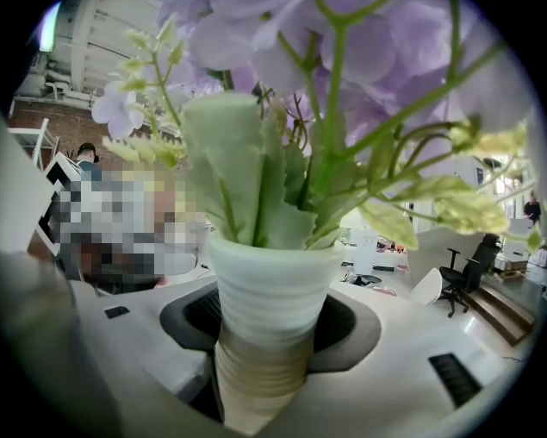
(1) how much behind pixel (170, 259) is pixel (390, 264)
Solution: 190.0 cm.
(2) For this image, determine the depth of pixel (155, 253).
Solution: 10.5 cm.
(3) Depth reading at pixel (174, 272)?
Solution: 12.0 cm.
